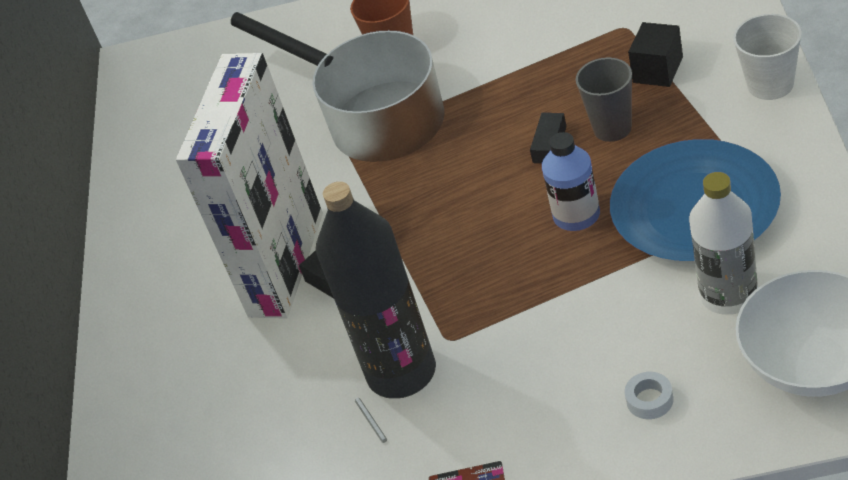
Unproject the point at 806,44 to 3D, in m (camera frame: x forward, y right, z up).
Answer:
(3.352, 0.836, 0.427)

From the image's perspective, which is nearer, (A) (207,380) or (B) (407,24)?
(A) (207,380)

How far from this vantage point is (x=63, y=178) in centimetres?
211.3

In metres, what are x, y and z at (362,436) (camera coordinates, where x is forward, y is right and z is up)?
(1.808, -0.072, -0.232)

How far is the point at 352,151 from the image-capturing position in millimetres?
2132

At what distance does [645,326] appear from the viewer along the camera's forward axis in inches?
72.02

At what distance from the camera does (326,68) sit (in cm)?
216.5

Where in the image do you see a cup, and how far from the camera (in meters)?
[607,97], 1.986 meters

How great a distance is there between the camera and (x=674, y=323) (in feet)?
5.981

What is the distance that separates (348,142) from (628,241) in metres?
0.442

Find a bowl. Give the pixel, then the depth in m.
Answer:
[798, 332], 1.768 m

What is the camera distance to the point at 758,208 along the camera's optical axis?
190.3 cm

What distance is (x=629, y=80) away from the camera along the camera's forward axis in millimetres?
1991

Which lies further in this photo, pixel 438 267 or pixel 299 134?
pixel 299 134

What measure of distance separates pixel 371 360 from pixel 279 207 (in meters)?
0.262

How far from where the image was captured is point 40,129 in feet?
6.761

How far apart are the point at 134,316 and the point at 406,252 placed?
37.0 centimetres

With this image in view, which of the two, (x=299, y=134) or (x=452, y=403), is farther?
(x=299, y=134)

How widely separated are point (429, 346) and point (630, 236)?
0.293 m
